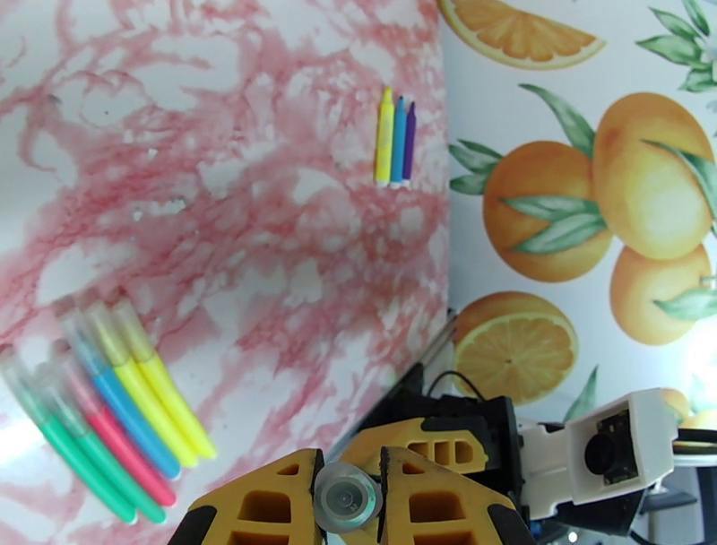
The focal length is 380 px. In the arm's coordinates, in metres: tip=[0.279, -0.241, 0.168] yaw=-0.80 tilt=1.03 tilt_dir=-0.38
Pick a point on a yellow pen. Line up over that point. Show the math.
Yellow pen: at (128, 322)
Going straight down, the gripper lands at: (117, 348)
Offset right in the image ≈ 0.011 m
Offset up in the image ≈ 0.013 m
Image right, in the arm's axes = (cos(yaw), sin(yaw)) = (cos(-0.80), sin(-0.80)) = (0.697, -0.717)
Image up, in the arm's axes = (-sin(yaw), cos(yaw)) = (0.717, 0.697)
Move = offset right * image right + offset up * image up = 0.011 * (0.697, -0.717) + 0.013 * (0.717, 0.697) = (0.017, 0.001) m
Target = tip + move = (0.279, -0.241) + (0.017, 0.001) = (0.296, -0.240) m
Distance to move = sqrt(0.017^2 + 0.001^2) = 0.017 m
Lined up before moving (within 0.02 m)? 0.017 < 0.02, so yes
